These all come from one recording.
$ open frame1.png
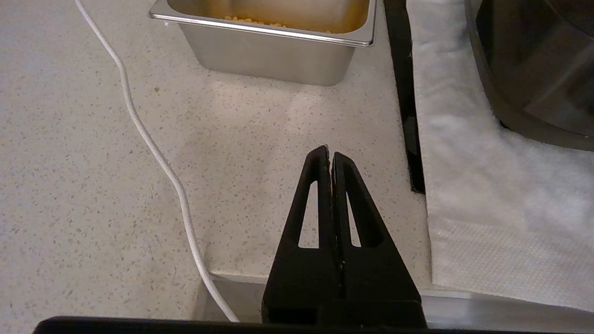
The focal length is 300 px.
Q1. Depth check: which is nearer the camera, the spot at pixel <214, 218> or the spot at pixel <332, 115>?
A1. The spot at pixel <214, 218>.

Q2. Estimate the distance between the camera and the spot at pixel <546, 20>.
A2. 0.246 m.

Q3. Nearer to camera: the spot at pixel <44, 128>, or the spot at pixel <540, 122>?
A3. The spot at pixel <540, 122>.

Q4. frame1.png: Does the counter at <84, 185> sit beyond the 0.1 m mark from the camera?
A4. Yes.

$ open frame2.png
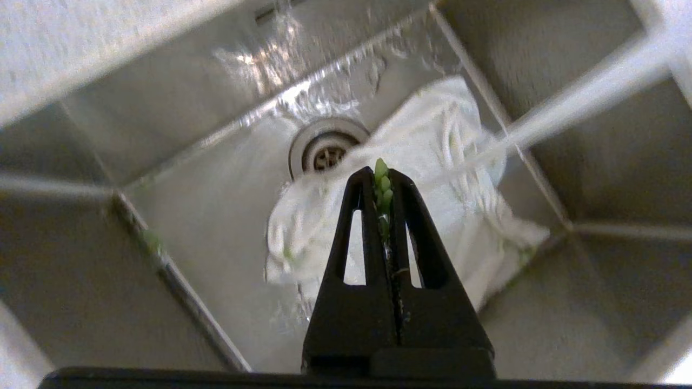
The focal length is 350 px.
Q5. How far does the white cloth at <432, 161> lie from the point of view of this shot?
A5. 0.486 m.

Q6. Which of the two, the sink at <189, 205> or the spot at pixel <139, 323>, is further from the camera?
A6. The sink at <189, 205>.

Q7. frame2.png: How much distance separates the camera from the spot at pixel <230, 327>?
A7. 0.431 m.

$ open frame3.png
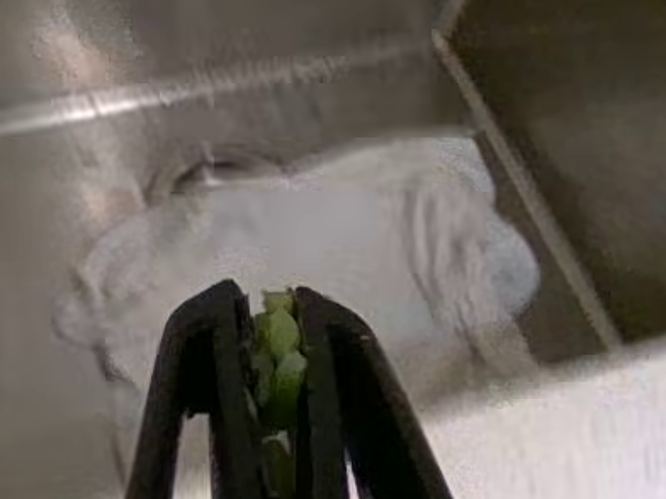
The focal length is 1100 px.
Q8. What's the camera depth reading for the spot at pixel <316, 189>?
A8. 0.866 m.

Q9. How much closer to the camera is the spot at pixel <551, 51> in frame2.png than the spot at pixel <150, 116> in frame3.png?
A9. 0.492 m.

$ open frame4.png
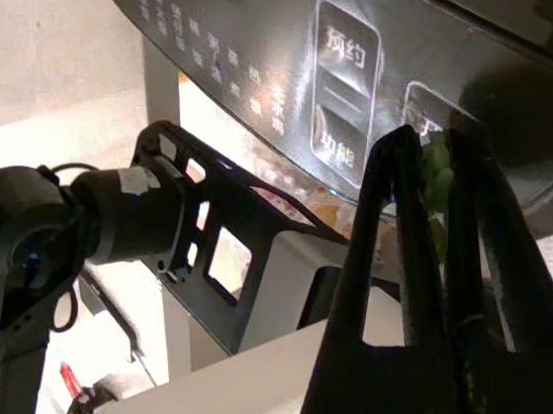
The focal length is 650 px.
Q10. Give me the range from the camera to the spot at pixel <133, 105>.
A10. 0.748 m.

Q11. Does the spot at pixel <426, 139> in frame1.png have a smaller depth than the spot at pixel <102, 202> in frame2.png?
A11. Yes.

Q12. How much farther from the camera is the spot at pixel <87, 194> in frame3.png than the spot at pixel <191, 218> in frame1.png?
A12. 0.568 m.

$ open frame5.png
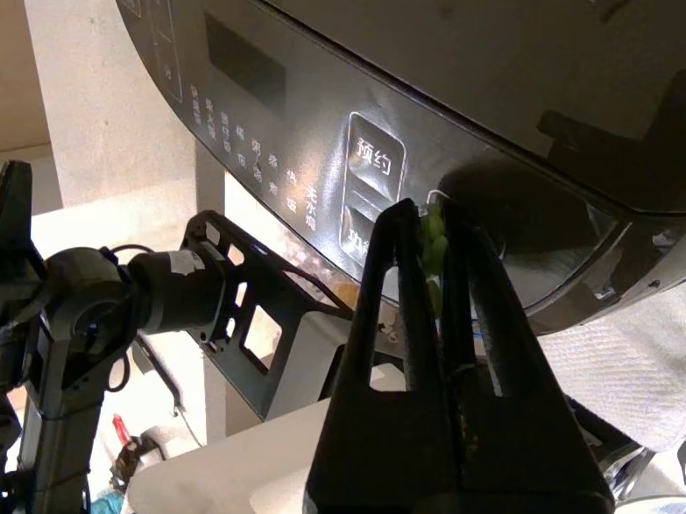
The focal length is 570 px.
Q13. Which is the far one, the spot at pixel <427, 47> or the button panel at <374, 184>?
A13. The button panel at <374, 184>.

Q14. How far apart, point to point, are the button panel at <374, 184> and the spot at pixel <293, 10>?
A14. 0.047 m.

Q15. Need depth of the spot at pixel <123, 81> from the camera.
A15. 0.776 m.

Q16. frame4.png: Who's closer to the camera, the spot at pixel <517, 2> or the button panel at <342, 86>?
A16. The spot at pixel <517, 2>.

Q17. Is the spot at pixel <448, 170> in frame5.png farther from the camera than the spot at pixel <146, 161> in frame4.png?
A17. No.

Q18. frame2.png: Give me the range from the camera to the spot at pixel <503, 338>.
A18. 0.420 m.

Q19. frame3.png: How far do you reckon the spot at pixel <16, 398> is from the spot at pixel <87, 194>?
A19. 0.185 m.

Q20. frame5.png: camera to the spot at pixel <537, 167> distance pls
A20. 0.101 m.

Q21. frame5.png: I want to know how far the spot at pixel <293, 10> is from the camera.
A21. 0.138 m.

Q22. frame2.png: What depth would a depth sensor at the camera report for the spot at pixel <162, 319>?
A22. 0.365 m.

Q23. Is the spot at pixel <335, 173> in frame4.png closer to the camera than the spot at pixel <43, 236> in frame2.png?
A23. Yes.

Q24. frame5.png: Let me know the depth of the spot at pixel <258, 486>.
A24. 0.313 m.

